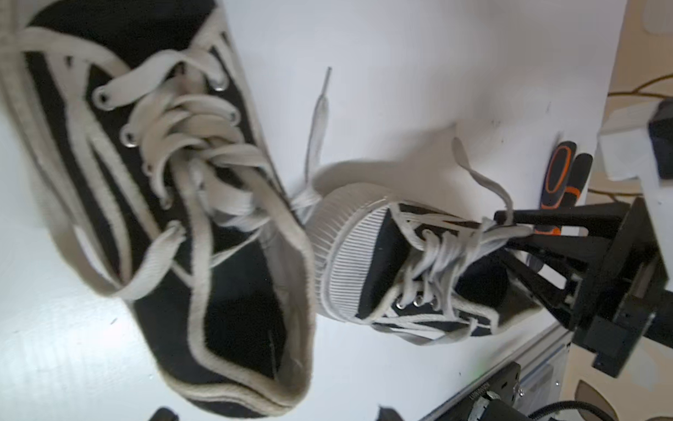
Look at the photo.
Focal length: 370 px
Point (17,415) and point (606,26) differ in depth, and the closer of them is point (17,415).
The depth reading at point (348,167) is 273 mm.
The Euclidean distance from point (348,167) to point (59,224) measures 184 mm.
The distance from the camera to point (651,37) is 588 mm.
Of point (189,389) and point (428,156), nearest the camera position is point (189,389).
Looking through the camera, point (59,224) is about 157 mm away.
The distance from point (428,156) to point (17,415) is 324 mm.
